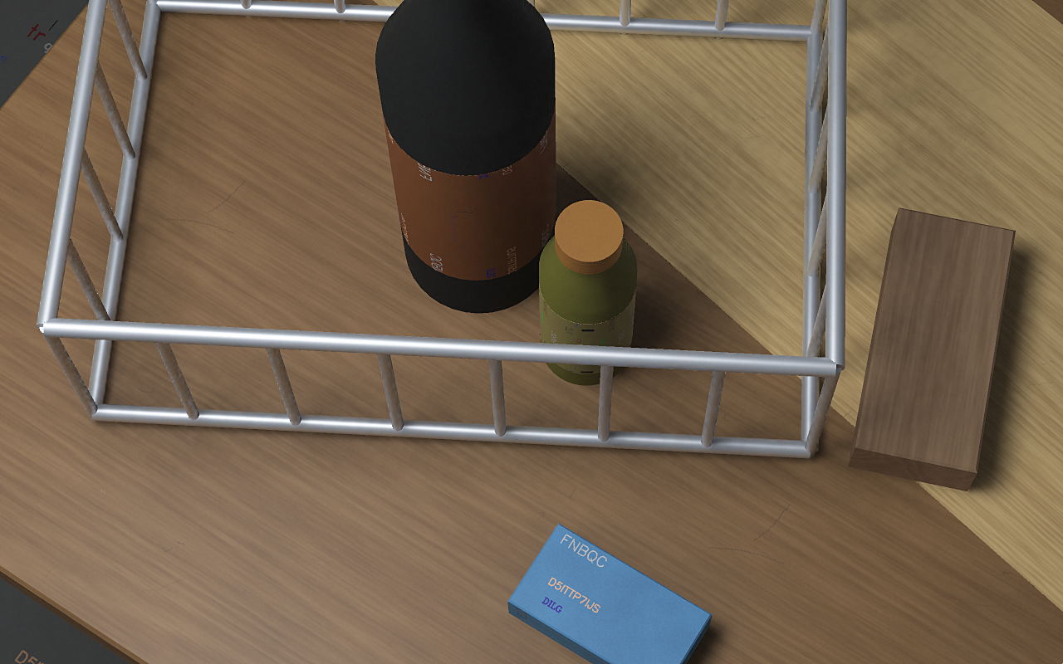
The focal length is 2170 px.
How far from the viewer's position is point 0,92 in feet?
7.07

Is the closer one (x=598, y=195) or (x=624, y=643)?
(x=624, y=643)

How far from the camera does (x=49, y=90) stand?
1.13m

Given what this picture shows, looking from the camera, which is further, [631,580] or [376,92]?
[376,92]

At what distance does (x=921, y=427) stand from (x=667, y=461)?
12.2cm

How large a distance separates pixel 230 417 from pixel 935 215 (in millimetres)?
356

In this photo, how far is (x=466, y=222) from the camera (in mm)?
979

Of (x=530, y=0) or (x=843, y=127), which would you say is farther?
(x=530, y=0)

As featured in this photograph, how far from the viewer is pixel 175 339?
94.9 centimetres

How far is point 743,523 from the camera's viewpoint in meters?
1.03

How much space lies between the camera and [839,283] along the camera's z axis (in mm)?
953

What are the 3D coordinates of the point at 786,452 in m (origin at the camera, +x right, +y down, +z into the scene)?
(0.122, 0.058, 1.036)

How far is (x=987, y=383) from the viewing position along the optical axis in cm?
102.6

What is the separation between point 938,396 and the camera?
102.4cm

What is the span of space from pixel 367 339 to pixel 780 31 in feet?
1.02

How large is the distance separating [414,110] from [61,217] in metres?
0.18

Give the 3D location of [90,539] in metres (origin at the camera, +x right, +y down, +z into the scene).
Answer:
(-0.209, 0.099, 1.033)
